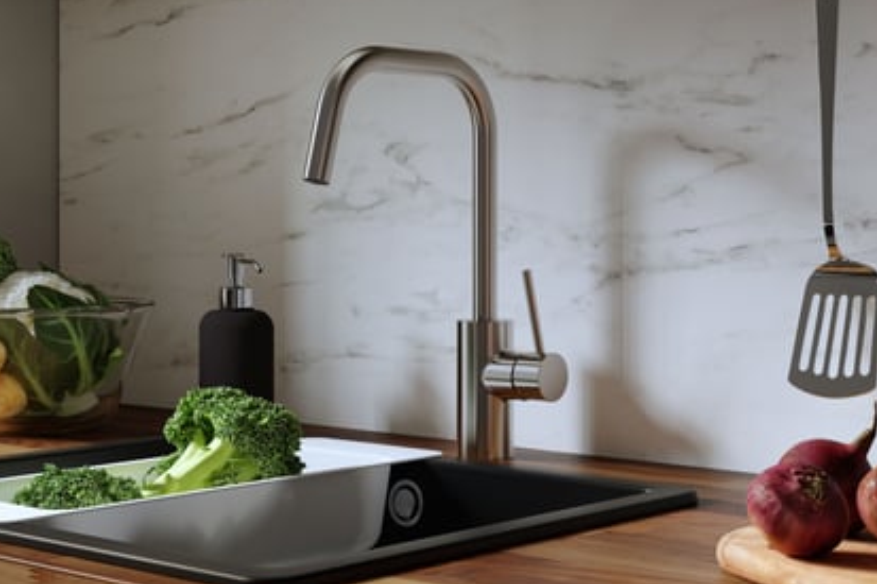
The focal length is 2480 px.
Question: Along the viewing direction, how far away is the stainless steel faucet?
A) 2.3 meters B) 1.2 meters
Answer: A

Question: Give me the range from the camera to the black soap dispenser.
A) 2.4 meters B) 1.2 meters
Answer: A

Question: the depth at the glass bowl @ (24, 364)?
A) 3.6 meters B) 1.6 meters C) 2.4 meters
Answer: C

